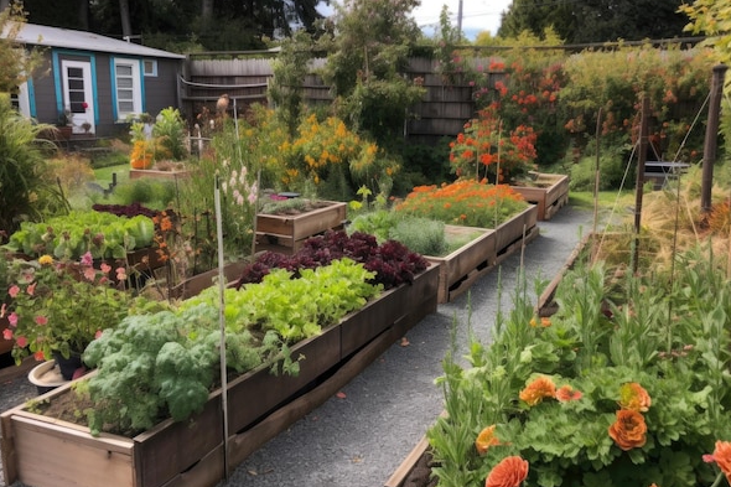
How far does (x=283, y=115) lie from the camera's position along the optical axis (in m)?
10.3

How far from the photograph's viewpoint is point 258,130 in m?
9.46

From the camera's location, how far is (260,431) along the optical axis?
9.44 feet

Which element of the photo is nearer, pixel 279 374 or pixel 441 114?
pixel 279 374

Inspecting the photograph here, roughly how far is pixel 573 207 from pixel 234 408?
7080 millimetres

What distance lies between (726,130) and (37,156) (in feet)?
20.2

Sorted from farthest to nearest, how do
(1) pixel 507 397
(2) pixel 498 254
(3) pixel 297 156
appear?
(3) pixel 297 156 → (2) pixel 498 254 → (1) pixel 507 397

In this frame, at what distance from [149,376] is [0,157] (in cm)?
330

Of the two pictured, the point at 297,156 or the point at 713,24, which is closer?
the point at 713,24

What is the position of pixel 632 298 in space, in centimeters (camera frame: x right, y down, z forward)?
(118, 24, 287)

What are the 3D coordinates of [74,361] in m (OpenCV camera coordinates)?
(-1.32, 0.54, 2.95)

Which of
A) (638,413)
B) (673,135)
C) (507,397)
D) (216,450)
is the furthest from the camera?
(673,135)

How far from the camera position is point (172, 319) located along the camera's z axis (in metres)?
2.62

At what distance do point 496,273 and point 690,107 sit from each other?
628 centimetres

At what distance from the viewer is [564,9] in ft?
77.5

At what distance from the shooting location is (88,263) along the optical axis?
3012 mm

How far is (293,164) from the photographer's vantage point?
333 inches

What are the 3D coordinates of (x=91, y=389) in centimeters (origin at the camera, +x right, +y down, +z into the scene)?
(-98, 52, 231)

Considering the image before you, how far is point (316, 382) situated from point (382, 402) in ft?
1.17

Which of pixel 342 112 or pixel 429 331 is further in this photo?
pixel 342 112

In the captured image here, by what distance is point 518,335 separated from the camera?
7.95 feet

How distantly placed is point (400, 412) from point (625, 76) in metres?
8.78

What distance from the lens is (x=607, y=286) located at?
3.66 metres
